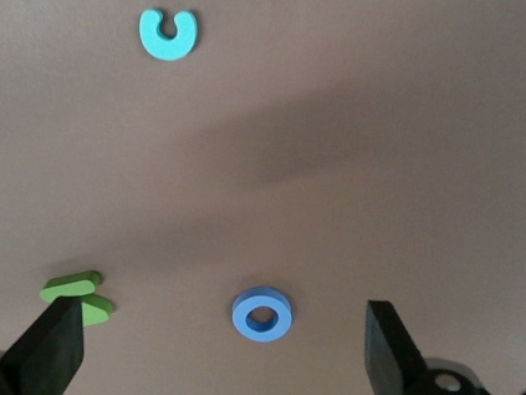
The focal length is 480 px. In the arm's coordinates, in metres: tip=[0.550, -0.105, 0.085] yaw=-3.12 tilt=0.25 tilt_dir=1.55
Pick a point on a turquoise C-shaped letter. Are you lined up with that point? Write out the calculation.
Turquoise C-shaped letter: pixel (164, 47)
Where the gripper would land: (236, 203)
Gap right in the picture ≈ -0.029 m
Gap up in the picture ≈ 0.082 m
Picture right, in the arm's axes = (cos(yaw), sin(yaw)) = (cos(-3.12), sin(-3.12)) = (-1.000, -0.022)
Picture up, in the arm's axes = (-sin(yaw), cos(yaw)) = (0.022, -1.000)
Move = gap right * picture right + gap up * picture up = -0.029 * (-1.000, -0.022) + 0.082 * (0.022, -1.000) = (0.031, -0.081) m
Target = tip + move = (0.550, -0.105) + (0.031, -0.081) = (0.581, -0.186) m
Length of the move = sqrt(0.031^2 + (-0.081)^2) = 0.087 m
Lined up (within 0.02 m)? 0.087 >= 0.02, so no
